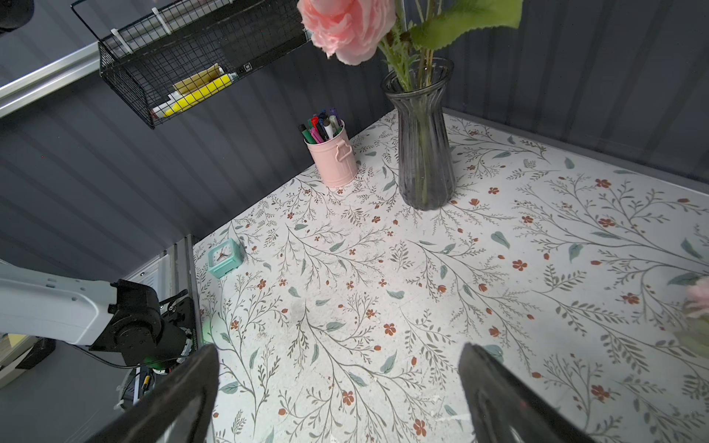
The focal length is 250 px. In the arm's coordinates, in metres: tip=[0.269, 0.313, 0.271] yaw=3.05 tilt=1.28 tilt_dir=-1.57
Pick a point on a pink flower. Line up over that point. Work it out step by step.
Pink flower: at (348, 25)
Going straight down, the gripper lands: below the image
Gap right in the image ≈ 0.022 m
Gap up in the image ≈ 0.185 m
Image right, in the arm's axes = (cos(yaw), sin(yaw)) = (cos(3.05), sin(3.05)) = (-0.996, 0.091)
Image up, in the arm's axes = (-sin(yaw), cos(yaw)) = (-0.091, -0.996)
Move = gap right × image right + gap up × image up = 0.022 × (-0.996, 0.091) + 0.185 × (-0.091, -0.996) = (-0.039, -0.182) m
New position = tip + move = (0.269, 0.313) + (-0.039, -0.182) = (0.230, 0.131) m
Length of the move = √((-0.039)² + (-0.182)²) = 0.186 m
Lined up to begin with (within 0.02 m)? 0.186 ≥ 0.02, so no
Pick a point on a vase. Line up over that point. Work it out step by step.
Vase: at (427, 179)
Going straight down, the gripper lands: below the image
Gap right in the image ≈ 0.089 m
Gap up in the image ≈ 0.306 m
Image right, in the arm's axes = (cos(yaw), sin(yaw)) = (cos(3.05), sin(3.05)) = (-0.996, 0.091)
Image up, in the arm's axes = (-sin(yaw), cos(yaw)) = (-0.091, -0.996)
Move = gap right × image right + gap up × image up = 0.089 × (-0.996, 0.091) + 0.306 × (-0.091, -0.996) = (-0.116, -0.297) m
New position = tip + move = (0.269, 0.313) + (-0.116, -0.297) = (0.153, 0.016) m
Length of the move = √((-0.116)² + (-0.297)²) = 0.319 m
Lined up to begin with (within 0.02 m)? 0.319 ≥ 0.02, so no
